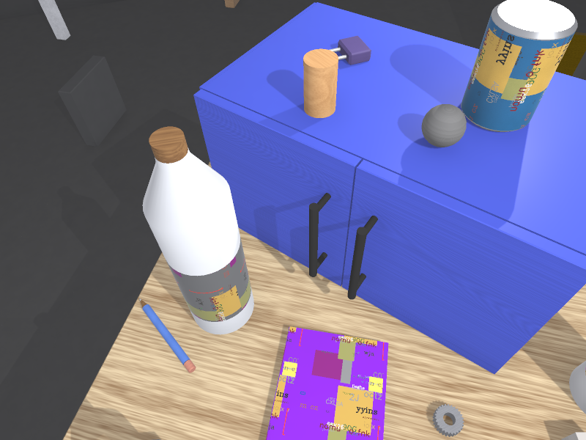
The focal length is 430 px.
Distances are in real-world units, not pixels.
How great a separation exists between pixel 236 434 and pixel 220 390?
0.185 feet

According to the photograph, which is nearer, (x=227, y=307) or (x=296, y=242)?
(x=227, y=307)

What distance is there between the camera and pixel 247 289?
55.6 centimetres

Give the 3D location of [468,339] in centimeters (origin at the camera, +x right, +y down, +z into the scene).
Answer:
(21.3, 14.5, 51.9)

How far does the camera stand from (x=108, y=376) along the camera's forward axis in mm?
554

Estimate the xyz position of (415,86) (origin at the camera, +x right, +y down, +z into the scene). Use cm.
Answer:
(14.7, -16.0, 51.1)

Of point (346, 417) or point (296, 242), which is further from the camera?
point (296, 242)

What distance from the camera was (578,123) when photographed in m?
0.461

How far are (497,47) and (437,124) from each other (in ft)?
0.279

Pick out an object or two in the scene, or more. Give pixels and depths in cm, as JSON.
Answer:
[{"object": "can", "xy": [516, 62], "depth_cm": 39.2}, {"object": "pen", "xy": [168, 337], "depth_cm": 57.3}, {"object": "gear", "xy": [453, 416], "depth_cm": 50.2}, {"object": "bottle", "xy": [198, 234], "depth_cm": 40.9}]

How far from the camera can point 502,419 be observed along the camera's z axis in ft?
1.668

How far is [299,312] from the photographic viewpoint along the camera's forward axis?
60.2cm

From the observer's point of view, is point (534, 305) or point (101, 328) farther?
point (101, 328)

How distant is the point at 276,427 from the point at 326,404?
6.4 centimetres

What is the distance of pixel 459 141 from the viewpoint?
44.9 cm

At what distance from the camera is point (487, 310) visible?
1.513ft

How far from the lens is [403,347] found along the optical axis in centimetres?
56.6

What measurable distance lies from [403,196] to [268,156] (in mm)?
173
